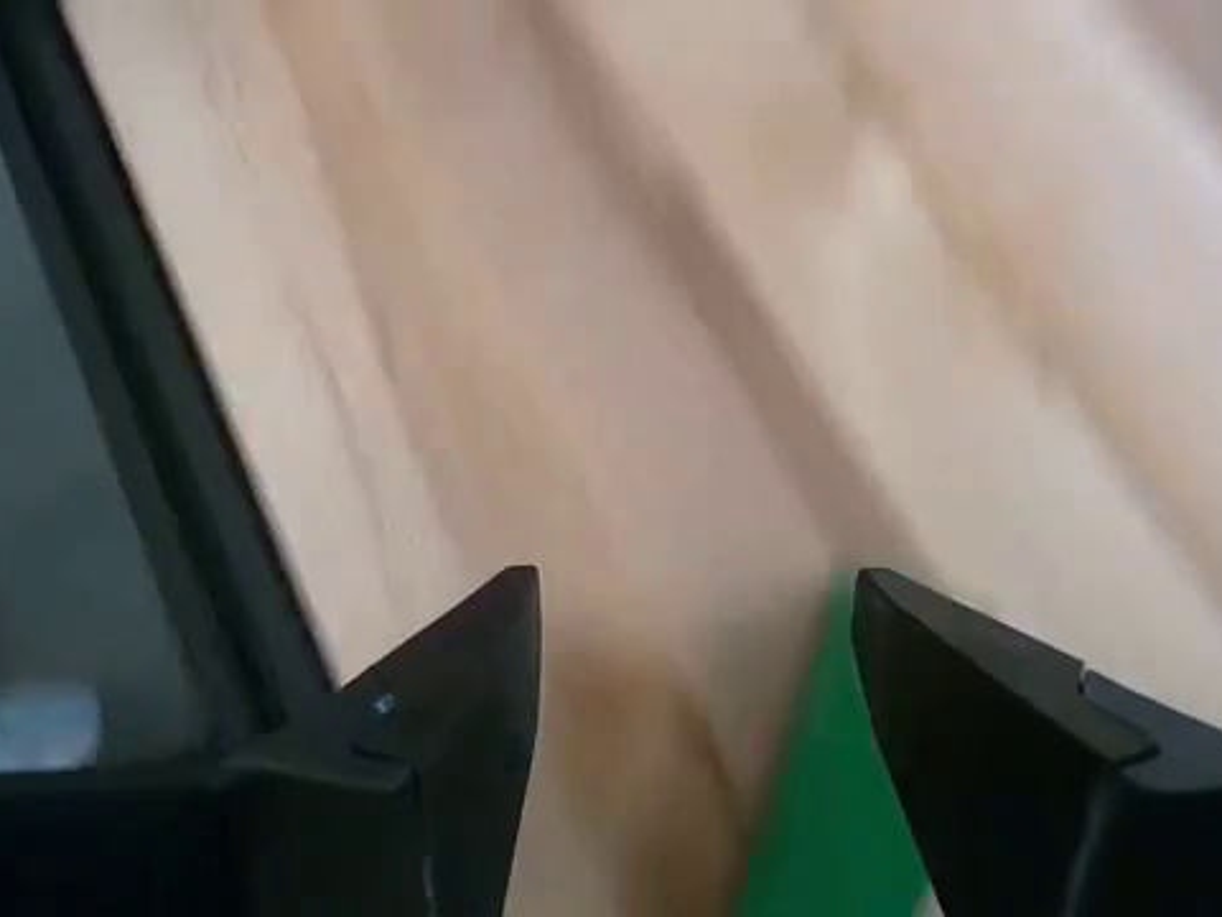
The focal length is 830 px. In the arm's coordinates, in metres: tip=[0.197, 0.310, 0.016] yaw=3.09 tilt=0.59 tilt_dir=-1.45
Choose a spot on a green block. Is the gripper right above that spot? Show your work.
Green block: pixel (831, 778)
Going straight down, the gripper lands at: (726, 610)
Offset right in the image ≈ 0.015 m
Offset up in the image ≈ -0.025 m
Image right, in the arm's axes = (cos(yaw), sin(yaw)) = (cos(3.09), sin(3.09)) = (-0.999, 0.052)
Image up, in the arm's axes = (-sin(yaw), cos(yaw)) = (-0.052, -0.999)
Move = offset right · image right + offset up · image up = 0.015 · (-0.999, 0.052) + (-0.025) · (-0.052, -0.999) = (-0.014, 0.026) m
Target = tip + move = (0.197, 0.310) + (-0.014, 0.026) = (0.183, 0.336) m
Distance to move = √((-0.014)² + 0.026²) = 0.030 m
Lined up (within 0.02 m)? 0.030 ≥ 0.02, so no
